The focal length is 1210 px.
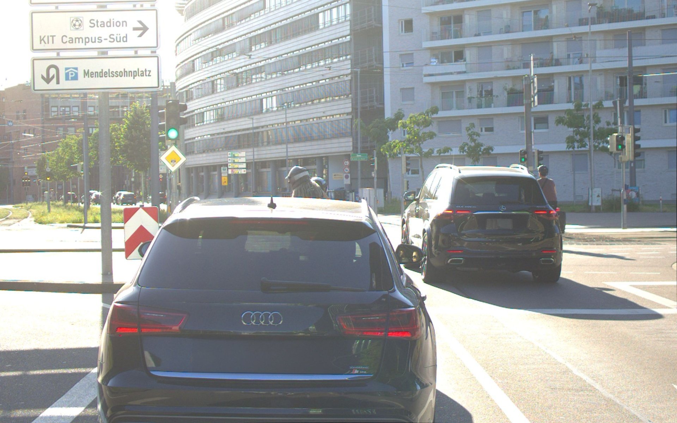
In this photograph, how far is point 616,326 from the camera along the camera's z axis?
13115 mm

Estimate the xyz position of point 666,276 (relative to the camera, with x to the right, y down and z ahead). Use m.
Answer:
(5.28, 1.09, 19.30)

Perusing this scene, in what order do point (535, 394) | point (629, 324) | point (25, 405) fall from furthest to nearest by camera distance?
point (629, 324)
point (535, 394)
point (25, 405)

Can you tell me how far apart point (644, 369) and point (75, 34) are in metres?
11.4

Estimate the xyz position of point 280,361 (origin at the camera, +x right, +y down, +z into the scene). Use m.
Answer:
(-0.28, 0.76, 5.96)

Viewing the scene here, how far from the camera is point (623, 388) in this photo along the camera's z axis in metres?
9.26

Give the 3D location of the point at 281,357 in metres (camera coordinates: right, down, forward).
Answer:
(-0.28, 0.75, 6.05)

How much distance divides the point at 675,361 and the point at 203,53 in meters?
10.2

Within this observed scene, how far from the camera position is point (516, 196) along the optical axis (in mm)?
16917

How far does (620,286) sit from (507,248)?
2122 millimetres

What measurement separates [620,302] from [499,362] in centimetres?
568

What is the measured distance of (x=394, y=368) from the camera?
5881 millimetres

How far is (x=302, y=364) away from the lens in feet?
19.4

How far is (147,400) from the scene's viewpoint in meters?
5.91

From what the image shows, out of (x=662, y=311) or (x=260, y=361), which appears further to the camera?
(x=662, y=311)

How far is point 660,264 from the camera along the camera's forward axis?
21651mm

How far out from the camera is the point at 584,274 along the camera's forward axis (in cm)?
1970

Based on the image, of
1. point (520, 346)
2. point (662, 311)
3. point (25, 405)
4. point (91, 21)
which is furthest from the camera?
point (91, 21)

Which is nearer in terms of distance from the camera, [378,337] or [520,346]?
[378,337]

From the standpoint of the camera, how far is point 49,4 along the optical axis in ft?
60.7

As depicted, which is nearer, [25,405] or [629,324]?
[25,405]

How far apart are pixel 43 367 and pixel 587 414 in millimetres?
4639

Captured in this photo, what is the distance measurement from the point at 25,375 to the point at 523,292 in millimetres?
8639
